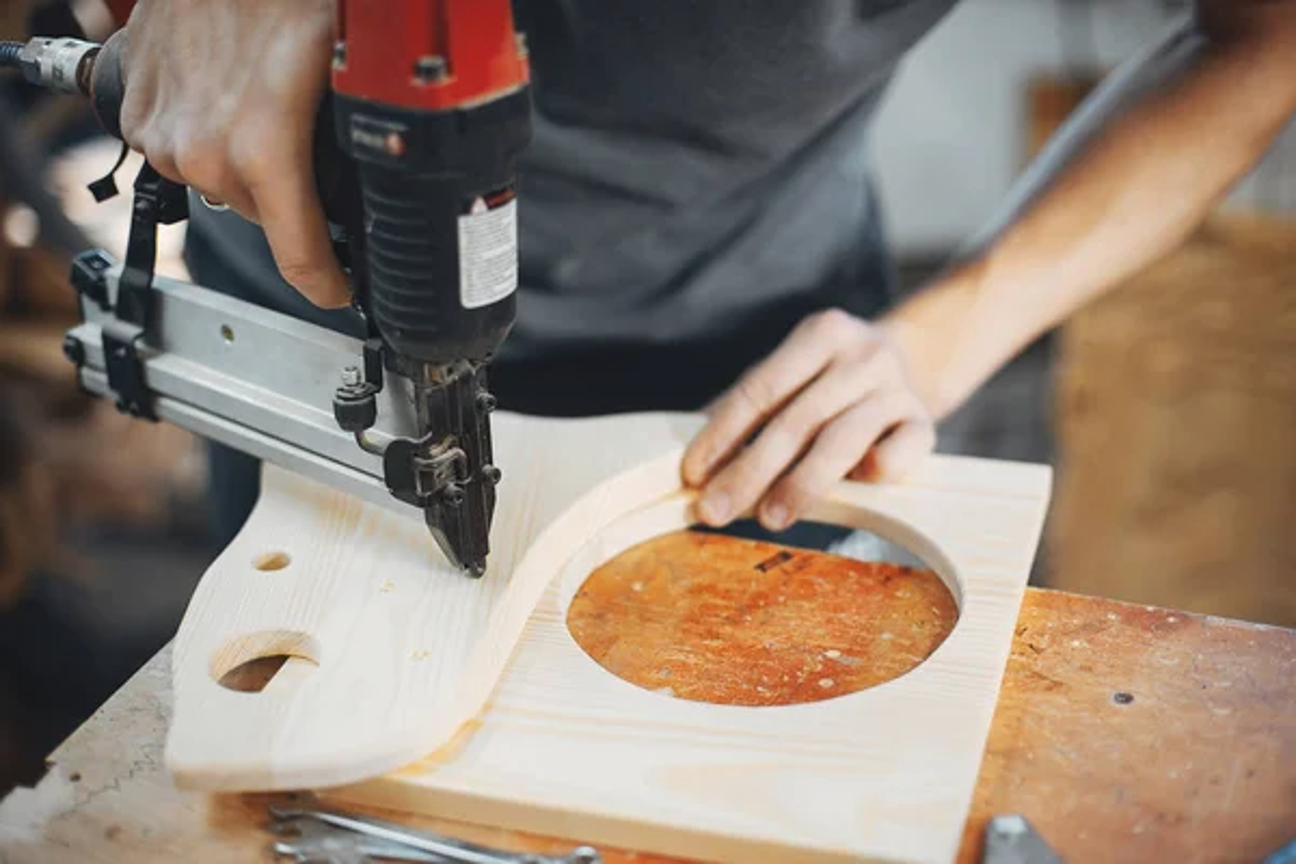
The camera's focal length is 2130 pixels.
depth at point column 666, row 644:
0.920 meters
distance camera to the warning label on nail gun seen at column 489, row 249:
0.808 meters
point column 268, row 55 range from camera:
0.825 meters
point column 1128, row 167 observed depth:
1.134 meters
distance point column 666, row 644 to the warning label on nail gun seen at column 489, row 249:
0.208 meters
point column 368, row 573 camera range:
0.919 meters
